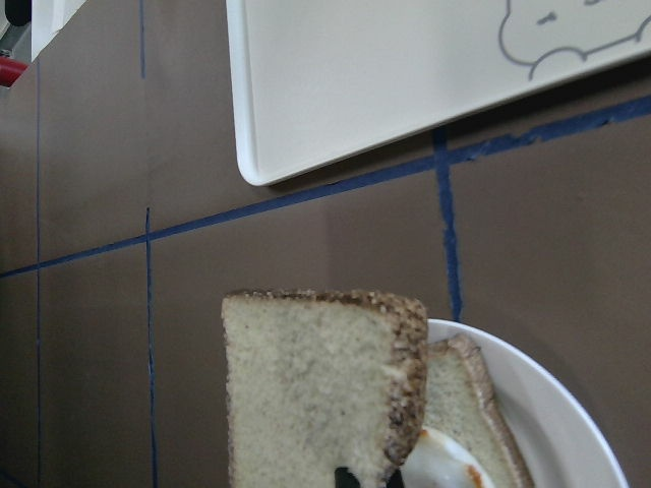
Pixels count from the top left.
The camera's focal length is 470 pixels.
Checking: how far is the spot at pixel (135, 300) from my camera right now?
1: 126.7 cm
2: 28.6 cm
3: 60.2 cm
3
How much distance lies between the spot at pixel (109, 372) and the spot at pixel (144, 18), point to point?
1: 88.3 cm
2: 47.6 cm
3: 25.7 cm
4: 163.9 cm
2
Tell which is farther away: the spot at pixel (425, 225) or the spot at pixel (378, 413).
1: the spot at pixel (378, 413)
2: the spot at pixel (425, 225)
2
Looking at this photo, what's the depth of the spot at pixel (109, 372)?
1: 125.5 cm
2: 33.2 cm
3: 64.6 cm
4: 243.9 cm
3
